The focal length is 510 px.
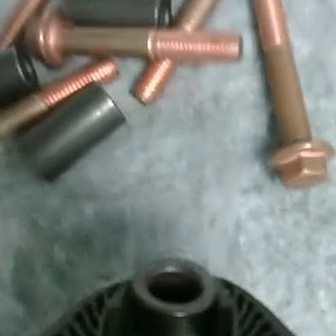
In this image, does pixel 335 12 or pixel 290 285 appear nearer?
pixel 290 285

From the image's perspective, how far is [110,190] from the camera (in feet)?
0.56

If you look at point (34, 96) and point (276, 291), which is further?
point (34, 96)

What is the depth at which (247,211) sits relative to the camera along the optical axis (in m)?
0.16

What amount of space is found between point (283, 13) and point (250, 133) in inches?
1.67

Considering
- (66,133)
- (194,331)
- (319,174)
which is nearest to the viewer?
(194,331)

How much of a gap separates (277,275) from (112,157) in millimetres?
67

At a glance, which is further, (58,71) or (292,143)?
(58,71)

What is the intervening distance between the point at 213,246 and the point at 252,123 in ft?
0.14

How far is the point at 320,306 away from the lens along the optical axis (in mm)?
151

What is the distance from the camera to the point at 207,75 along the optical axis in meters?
0.18

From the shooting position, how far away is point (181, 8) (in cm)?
18.6

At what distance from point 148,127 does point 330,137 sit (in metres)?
0.06

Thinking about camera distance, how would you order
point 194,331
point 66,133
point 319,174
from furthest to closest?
point 66,133, point 319,174, point 194,331

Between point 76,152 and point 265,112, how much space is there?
64 mm

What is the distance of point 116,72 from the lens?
0.595 feet

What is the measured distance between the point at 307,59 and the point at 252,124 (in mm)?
29

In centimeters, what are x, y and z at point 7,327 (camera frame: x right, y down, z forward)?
(-5.1, 5.1, 16.4)

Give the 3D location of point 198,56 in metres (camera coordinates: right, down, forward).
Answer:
(0.010, -0.037, 0.173)

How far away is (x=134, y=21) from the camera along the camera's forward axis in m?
0.17

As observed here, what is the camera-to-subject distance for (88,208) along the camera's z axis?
0.562 feet

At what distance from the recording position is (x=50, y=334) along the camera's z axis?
101 millimetres

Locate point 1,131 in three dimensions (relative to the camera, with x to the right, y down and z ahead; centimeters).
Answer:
(-5.6, -1.2, 17.8)
